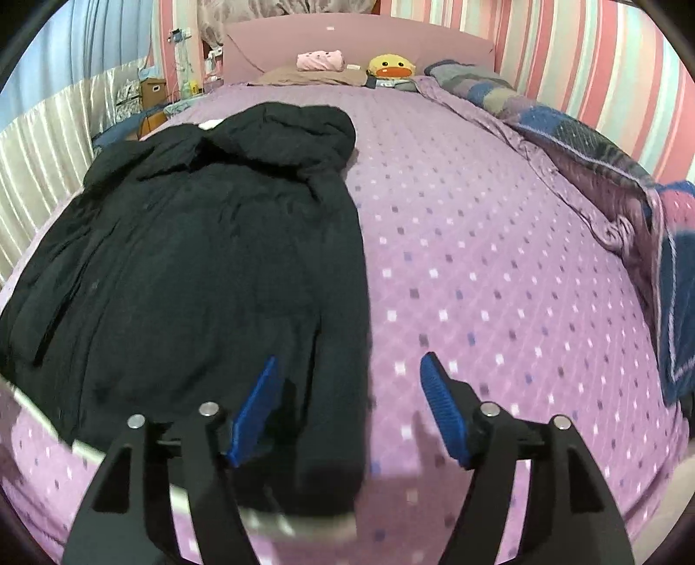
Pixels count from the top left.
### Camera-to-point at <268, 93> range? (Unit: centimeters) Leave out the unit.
114.0

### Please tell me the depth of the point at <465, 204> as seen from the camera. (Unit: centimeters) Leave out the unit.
45.9

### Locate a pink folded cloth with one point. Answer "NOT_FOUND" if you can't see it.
<320, 61>

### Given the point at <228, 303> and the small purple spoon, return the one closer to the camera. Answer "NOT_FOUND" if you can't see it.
NOT_FOUND

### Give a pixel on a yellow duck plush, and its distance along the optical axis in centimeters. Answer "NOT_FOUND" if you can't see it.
<390, 66>, 137.1 cm

